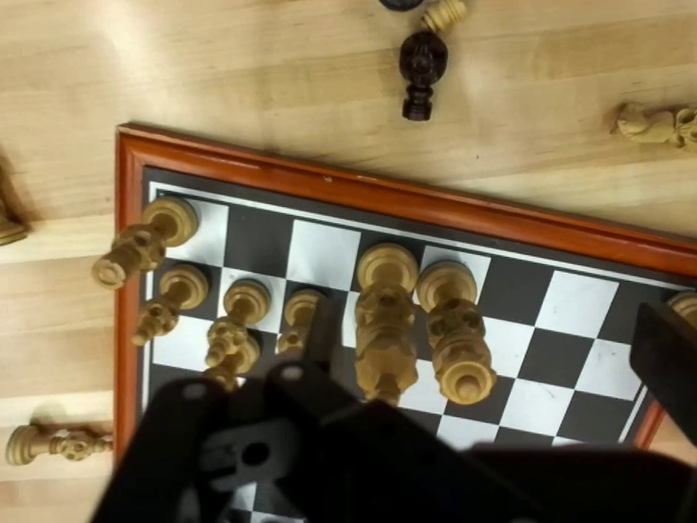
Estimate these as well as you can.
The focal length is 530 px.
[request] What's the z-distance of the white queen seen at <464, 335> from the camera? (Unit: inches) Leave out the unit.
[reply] 10
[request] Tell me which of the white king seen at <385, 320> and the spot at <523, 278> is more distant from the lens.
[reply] spot at <523, 278>
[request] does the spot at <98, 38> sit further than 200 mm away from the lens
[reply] yes
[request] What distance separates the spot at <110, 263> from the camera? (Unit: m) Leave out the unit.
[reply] 0.26
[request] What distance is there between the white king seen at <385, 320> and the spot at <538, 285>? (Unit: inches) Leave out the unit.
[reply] 5
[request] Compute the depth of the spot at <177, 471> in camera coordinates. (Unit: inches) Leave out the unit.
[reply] 3
